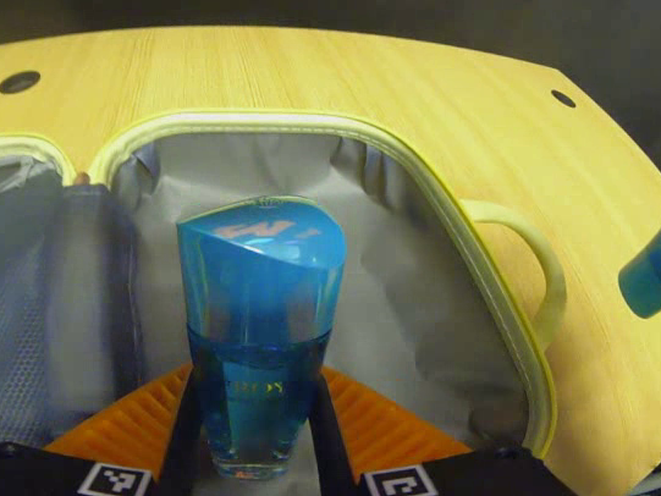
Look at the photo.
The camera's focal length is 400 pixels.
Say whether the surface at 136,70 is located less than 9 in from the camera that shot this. no
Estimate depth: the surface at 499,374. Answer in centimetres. The depth is 20.8 cm.
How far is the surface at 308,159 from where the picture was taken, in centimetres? Maybe 29.4 cm.
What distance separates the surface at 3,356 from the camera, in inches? Somewhere near 5.6 in.
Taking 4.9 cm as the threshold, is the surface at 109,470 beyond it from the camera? yes
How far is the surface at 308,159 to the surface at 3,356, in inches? Roughly 10.2 in in a straight line.
